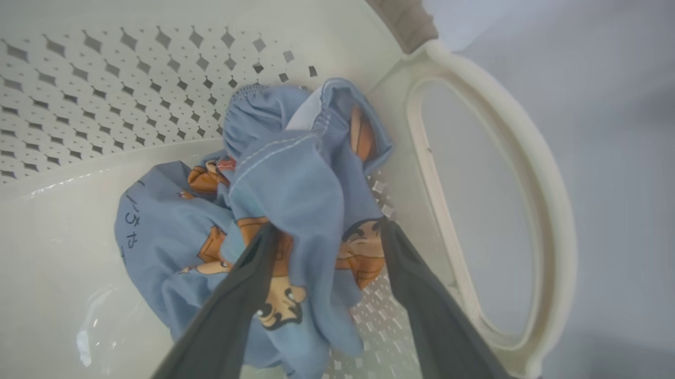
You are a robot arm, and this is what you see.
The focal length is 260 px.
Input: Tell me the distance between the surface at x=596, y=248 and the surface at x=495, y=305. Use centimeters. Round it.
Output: 19 centimeters
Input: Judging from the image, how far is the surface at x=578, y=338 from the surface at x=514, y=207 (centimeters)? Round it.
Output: 18 centimeters
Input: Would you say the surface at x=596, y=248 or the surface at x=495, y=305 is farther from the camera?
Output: The surface at x=596, y=248
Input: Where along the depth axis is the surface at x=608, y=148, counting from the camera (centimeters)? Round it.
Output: 36 centimeters
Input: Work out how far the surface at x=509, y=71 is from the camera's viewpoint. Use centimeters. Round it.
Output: 30 centimeters
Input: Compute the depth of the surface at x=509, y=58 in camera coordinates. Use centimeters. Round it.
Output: 31 centimeters
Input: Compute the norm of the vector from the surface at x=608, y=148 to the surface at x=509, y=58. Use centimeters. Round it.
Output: 21 centimeters
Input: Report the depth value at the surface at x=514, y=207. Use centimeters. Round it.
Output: 28 centimeters
